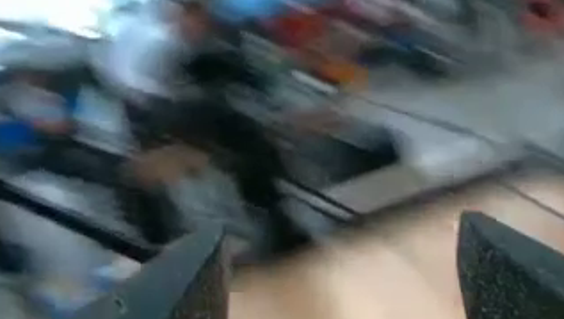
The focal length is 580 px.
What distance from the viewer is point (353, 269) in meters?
0.569

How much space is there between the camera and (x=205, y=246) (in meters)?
0.093

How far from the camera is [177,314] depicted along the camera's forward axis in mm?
70

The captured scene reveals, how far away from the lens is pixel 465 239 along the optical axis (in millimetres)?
100

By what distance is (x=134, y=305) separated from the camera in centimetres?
7.1

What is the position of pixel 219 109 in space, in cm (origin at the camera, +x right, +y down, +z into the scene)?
(-6.1, -4.8, 55.9)

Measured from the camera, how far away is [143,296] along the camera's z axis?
0.074 meters

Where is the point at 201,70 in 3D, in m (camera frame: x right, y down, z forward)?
(-0.078, -0.087, 0.561)

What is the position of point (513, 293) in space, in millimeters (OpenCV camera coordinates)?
(33, 19, 83)

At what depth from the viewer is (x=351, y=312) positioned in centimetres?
49.7

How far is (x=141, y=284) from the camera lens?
7.8 centimetres

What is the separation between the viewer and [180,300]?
0.073m
